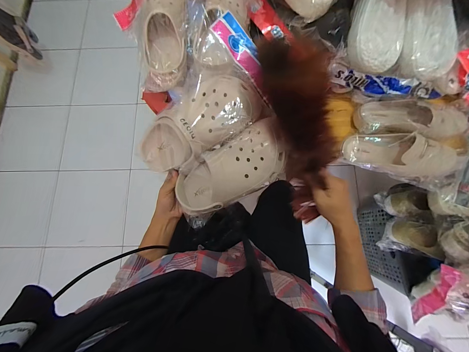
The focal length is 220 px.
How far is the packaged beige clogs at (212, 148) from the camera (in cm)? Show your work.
Edge pixels: (149, 167), (259, 96)
True size ≈ 22.8 cm
Size in the image = √((259 − 149)² + (167 − 96)²) = 131 px
Depth = focal length × true size ÷ size in the image = 220 × 22.8 ÷ 131 = 38.3 cm
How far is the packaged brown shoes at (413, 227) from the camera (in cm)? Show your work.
Edge pixels: (409, 184), (409, 253)
True size ≈ 22.5 cm
Size in the image = 253 − 184 = 69 px
Depth = focal length × true size ÷ size in the image = 220 × 22.5 ÷ 69 = 71.7 cm
